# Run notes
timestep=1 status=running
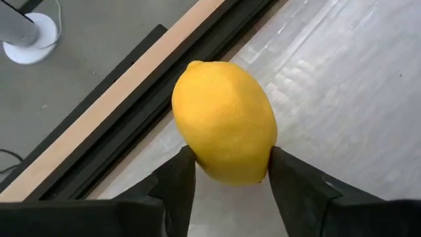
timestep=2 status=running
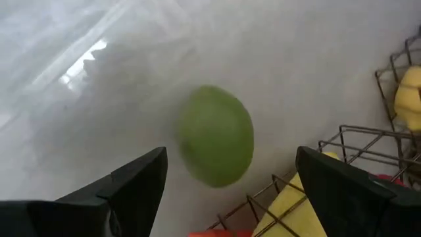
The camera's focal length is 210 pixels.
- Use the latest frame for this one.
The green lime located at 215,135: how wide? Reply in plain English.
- The green lime located at 215,135 has a width of 51mm.
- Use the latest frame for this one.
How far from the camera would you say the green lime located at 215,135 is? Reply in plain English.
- The distance between the lens and the green lime located at 215,135 is 127mm.
